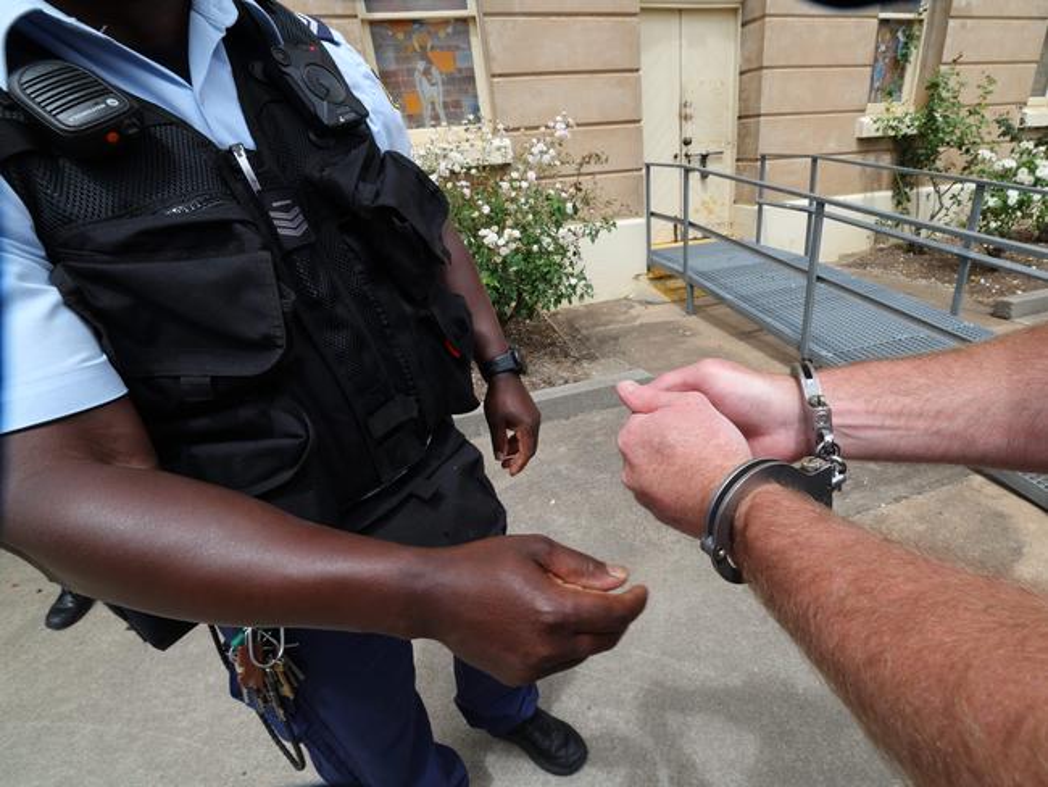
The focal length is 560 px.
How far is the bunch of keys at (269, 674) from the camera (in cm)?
107.8
